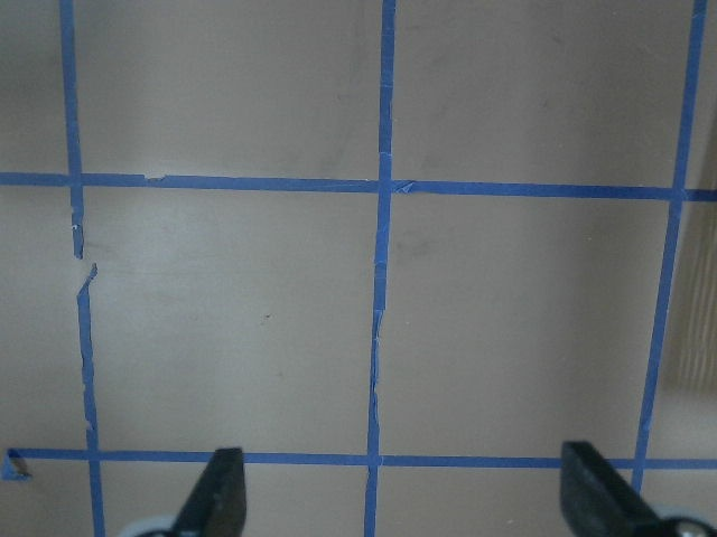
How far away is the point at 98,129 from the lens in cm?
40.4

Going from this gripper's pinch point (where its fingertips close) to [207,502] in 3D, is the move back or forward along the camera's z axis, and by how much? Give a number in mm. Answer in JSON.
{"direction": "back", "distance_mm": 45}

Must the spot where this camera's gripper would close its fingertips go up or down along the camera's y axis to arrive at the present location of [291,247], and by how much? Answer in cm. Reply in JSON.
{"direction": "up", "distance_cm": 7.5}

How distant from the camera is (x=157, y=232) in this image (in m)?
0.420

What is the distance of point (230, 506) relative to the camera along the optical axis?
0.129 metres

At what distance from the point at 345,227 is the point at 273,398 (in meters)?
0.160

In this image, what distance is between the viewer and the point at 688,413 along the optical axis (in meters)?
0.456

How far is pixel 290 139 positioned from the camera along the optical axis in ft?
1.339

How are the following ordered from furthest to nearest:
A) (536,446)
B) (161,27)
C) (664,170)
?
(536,446)
(664,170)
(161,27)

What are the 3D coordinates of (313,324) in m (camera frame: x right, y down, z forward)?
(-0.040, 0.047, 0.436)

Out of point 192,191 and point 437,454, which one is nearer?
point 192,191

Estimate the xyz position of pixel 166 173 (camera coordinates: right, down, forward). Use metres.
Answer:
(-0.154, -0.075, 0.412)

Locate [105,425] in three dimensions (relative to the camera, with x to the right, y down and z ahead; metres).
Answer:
(-0.221, 0.136, 0.450)

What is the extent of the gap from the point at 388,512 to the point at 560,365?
7.97 inches

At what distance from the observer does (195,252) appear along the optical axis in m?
0.424

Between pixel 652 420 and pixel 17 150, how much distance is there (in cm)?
57.4

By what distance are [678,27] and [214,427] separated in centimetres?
49.5

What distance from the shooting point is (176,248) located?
423 mm

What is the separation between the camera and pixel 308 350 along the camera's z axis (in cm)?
44.1

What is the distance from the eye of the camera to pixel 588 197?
1.378ft

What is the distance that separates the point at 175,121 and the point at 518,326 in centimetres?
32.3

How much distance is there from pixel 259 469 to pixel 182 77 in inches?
13.12

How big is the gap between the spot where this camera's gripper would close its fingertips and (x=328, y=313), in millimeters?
278

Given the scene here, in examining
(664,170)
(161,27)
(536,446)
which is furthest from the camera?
(536,446)

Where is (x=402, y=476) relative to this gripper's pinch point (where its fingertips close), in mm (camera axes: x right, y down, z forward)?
(25, 127, 303)

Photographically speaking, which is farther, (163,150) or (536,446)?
(536,446)

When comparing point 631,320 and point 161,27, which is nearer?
point 161,27
